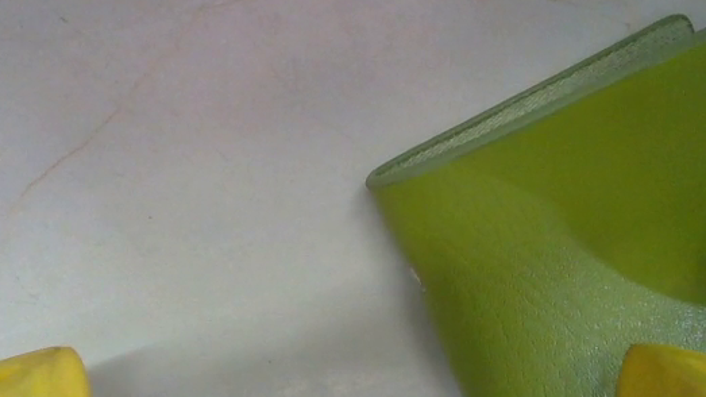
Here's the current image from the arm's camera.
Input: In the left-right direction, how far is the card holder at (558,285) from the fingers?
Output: 4.1 cm right or so.
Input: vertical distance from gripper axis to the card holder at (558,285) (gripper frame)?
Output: A correction of 0.7 cm up.
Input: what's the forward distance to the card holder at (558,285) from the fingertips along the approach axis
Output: It's 1.6 cm.
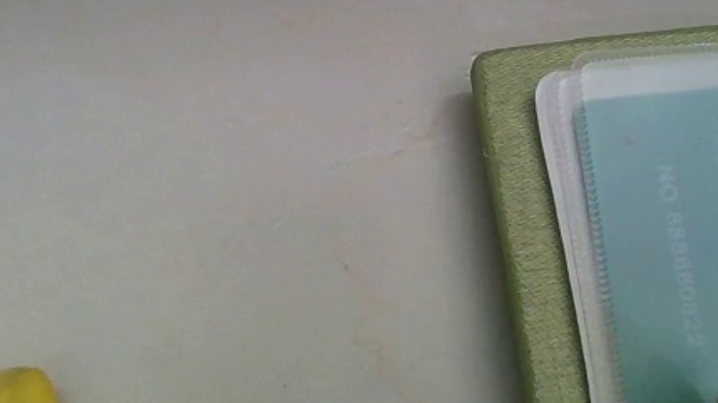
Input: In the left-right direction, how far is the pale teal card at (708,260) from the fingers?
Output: 5.1 cm right or so.
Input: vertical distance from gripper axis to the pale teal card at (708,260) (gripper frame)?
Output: A correction of 1.3 cm up.
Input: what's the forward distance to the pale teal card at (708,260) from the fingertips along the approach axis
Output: It's 1.6 cm.
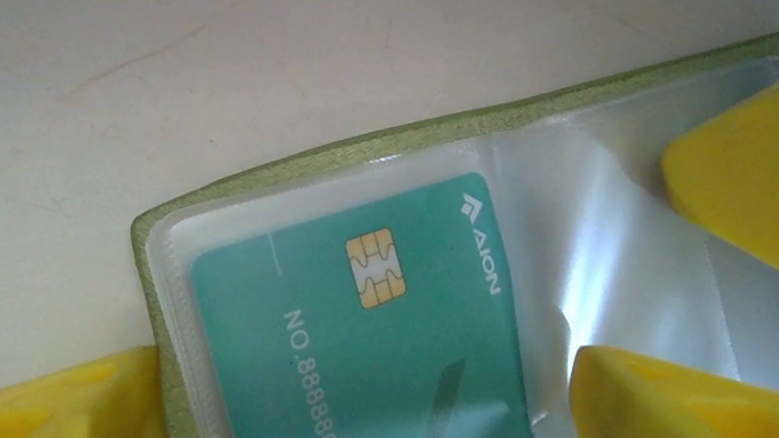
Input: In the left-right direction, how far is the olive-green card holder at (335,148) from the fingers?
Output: 0.7 cm left or so.
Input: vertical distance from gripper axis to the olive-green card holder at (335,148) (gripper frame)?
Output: A correction of 3.4 cm up.
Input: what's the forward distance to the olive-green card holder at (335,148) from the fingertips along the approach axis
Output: It's 2.5 cm.
